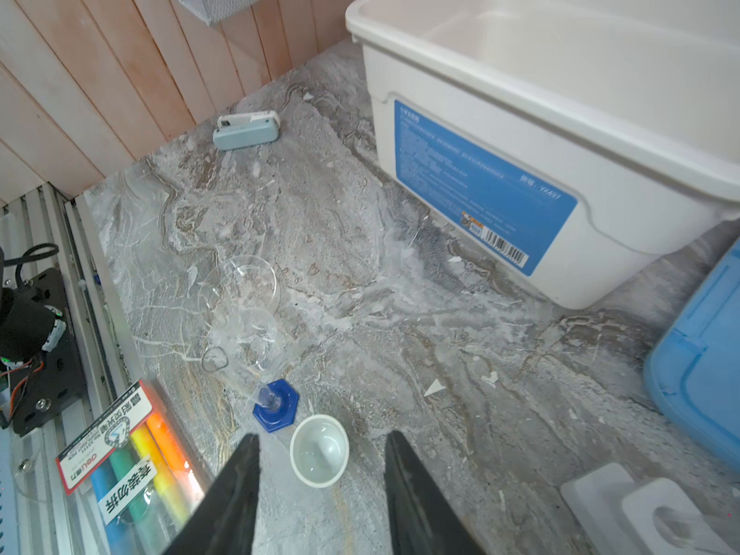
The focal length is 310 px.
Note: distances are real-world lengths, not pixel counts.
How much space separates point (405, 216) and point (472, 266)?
9.4 centimetres

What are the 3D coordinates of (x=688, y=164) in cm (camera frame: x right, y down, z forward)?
(14.4, -4.9, 16.8)

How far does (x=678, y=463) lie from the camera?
10.38 inches

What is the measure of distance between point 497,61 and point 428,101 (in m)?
0.224

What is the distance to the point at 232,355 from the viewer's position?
305 mm

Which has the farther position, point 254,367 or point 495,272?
point 495,272

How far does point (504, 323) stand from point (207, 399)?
0.293 meters

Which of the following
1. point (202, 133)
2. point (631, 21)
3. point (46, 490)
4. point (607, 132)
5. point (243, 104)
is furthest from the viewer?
point (243, 104)

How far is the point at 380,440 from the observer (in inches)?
10.53

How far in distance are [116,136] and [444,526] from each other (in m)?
0.710

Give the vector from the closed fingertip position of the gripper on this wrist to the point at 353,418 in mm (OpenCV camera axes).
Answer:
(-1, 67, 182)

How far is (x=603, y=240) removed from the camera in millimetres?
239

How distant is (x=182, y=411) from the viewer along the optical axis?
10.96 inches

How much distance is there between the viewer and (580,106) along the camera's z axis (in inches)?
7.63

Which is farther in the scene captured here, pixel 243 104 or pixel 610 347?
pixel 243 104

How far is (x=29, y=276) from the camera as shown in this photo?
0.362 m

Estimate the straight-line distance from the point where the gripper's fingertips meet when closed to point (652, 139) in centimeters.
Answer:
20.7

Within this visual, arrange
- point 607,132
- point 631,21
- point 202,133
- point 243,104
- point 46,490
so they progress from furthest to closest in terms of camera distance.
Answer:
point 243,104 > point 202,133 > point 631,21 > point 46,490 > point 607,132

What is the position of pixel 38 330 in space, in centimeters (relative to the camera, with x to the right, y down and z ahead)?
(-35.8, 5.4, 28.3)

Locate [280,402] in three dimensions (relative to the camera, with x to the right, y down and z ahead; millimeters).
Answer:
(-83, 106, 274)

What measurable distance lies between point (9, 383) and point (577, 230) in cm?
55.7

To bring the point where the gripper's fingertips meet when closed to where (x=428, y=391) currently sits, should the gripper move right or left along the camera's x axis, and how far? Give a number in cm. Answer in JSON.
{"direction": "right", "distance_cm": 6.4}

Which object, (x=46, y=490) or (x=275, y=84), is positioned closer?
(x=46, y=490)

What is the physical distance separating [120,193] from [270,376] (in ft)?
1.302

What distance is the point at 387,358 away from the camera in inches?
11.88

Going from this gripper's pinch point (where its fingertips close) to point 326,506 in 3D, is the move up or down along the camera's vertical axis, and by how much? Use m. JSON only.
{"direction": "down", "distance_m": 0.120}

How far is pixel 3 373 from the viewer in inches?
11.30
